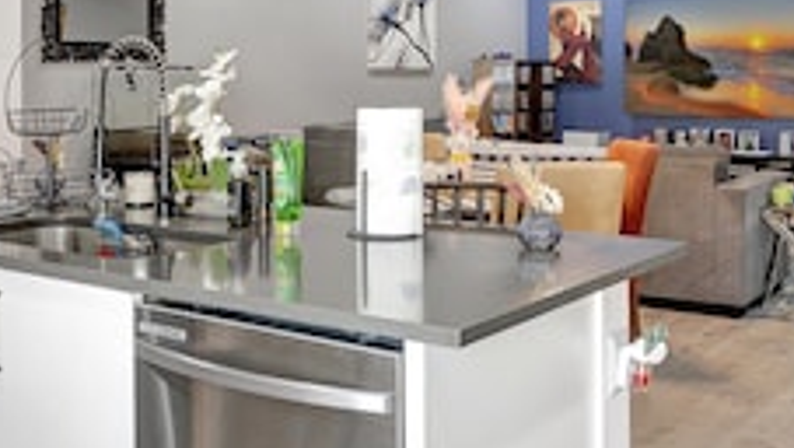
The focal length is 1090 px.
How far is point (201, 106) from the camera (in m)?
2.91
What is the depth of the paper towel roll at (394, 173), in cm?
246.7
